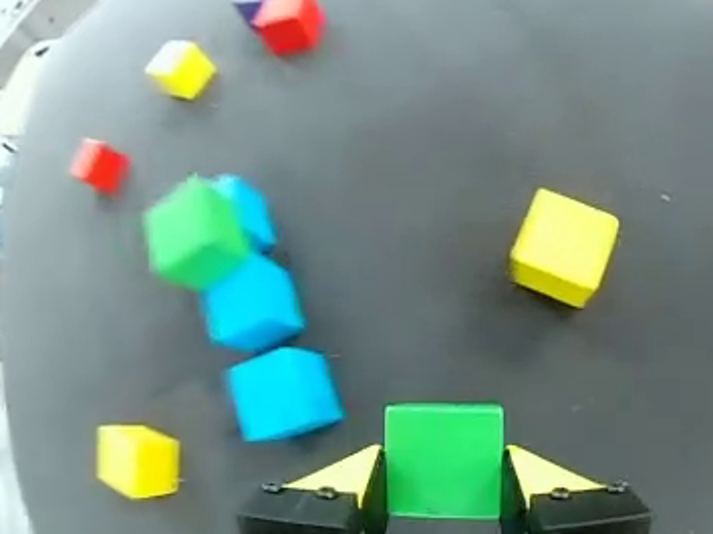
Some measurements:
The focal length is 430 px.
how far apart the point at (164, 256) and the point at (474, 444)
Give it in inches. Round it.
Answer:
around 5 in
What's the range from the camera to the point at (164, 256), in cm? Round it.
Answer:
around 16 cm
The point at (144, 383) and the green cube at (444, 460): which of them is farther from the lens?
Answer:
the point at (144, 383)
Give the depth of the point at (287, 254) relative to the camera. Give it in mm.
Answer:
around 207 mm
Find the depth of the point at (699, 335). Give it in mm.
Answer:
around 130 mm
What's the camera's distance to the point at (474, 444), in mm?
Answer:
around 94 mm
